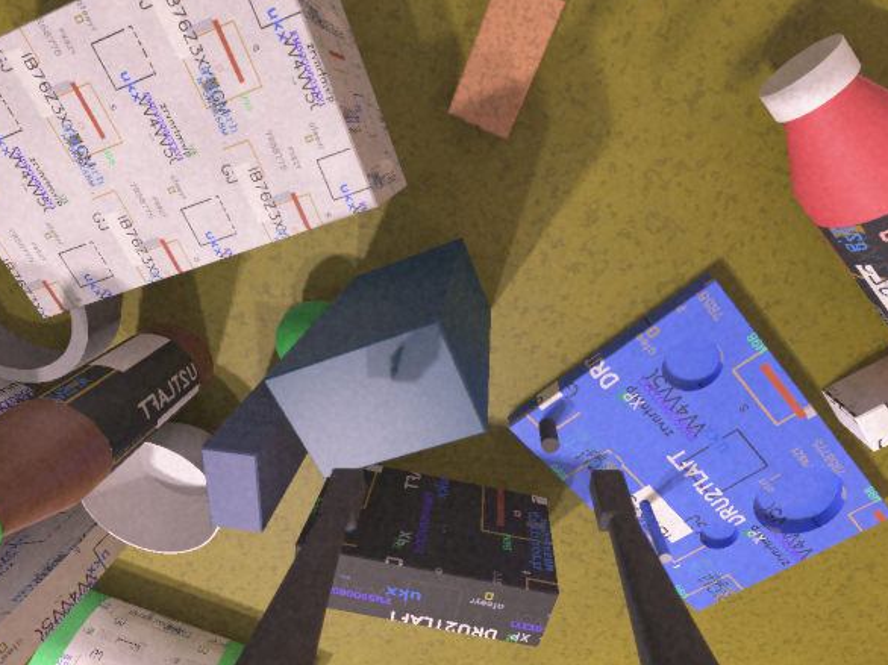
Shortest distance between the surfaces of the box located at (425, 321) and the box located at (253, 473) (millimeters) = 57
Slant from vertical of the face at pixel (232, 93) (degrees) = 90
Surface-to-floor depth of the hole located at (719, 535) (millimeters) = 5
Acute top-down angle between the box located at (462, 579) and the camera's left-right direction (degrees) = 10
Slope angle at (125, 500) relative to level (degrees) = 71
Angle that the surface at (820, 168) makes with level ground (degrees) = 60
